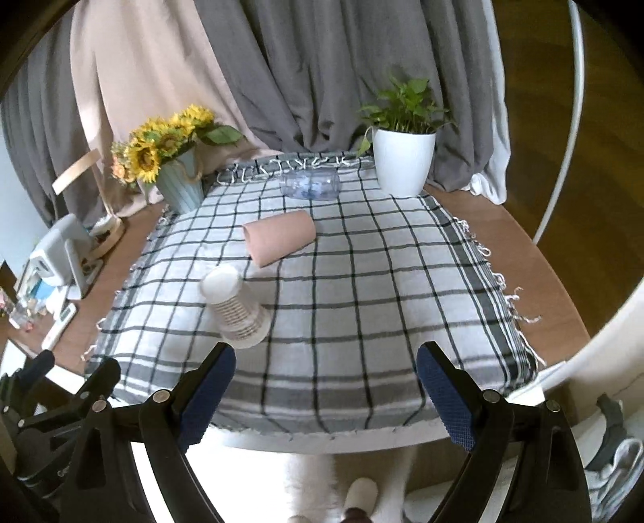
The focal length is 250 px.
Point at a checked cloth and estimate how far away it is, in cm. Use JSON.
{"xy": [392, 274], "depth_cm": 36.5}
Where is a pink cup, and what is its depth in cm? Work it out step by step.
Location: (276, 237)
Endpoints: (273, 215), (286, 255)
Size in the image = sqrt((286 - 273)^2 + (255 - 215)^2) = 42 px
Real size: about 6.6 cm
Distance = focal length * real size / size in the image = 250 * 6.6 / 42 = 39.3 cm
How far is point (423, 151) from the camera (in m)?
0.428
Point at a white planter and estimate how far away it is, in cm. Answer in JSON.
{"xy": [403, 157], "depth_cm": 44.2}
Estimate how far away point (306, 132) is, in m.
0.582
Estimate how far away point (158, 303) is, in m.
0.365
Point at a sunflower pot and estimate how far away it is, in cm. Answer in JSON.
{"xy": [180, 186], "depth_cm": 51.0}
